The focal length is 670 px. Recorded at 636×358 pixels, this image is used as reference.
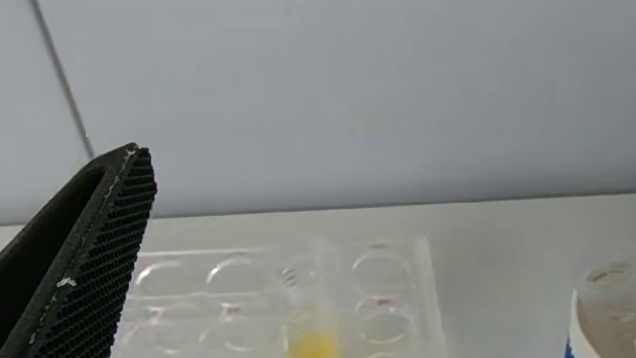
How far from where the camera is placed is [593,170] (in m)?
0.47

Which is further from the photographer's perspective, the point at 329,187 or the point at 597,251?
the point at 329,187

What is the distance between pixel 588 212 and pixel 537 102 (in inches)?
3.49

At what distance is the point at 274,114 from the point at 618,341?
24.7 centimetres

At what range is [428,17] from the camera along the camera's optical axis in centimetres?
39.1

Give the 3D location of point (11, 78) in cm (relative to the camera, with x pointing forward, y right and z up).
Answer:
(41.0, -18.4, 6.1)

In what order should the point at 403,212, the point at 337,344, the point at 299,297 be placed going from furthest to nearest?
the point at 403,212
the point at 299,297
the point at 337,344

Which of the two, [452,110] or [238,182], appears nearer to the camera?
[452,110]

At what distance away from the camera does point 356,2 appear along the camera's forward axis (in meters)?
0.38

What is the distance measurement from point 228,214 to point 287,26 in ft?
0.51

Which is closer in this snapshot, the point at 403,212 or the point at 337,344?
the point at 337,344

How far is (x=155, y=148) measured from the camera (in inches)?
17.64

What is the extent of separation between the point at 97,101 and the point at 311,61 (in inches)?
5.35

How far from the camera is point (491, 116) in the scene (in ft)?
1.44

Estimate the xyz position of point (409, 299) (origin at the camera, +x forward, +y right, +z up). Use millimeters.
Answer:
(399, 56, -72)

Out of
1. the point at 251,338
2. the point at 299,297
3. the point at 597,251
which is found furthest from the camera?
the point at 597,251

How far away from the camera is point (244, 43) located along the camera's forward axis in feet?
1.31

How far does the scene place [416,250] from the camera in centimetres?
43.3

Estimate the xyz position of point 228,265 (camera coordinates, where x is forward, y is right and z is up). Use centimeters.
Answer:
(43.2, -5.7, -5.6)

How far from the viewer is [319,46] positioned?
0.40 m

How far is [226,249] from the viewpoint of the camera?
0.44m

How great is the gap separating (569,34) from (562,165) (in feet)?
0.35

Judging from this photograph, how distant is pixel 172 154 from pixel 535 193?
0.26 meters
